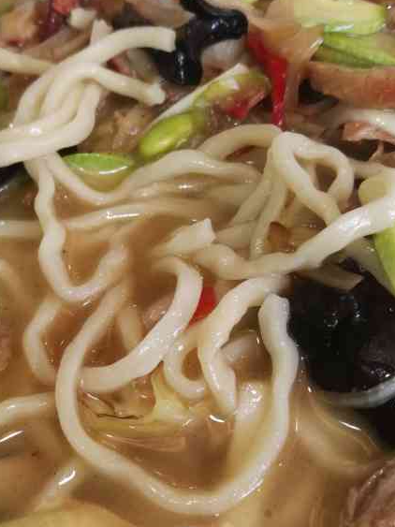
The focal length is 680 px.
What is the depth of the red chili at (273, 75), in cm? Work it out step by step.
Edge pixels: (251, 30), (282, 125)
True span ≈ 2.2 cm
Span in the image = √((282 - 251)² + (125 - 30)²) = 100 px
Depth = focal length · true span / span in the image = 680 · 2.2 / 100 = 15.0 cm
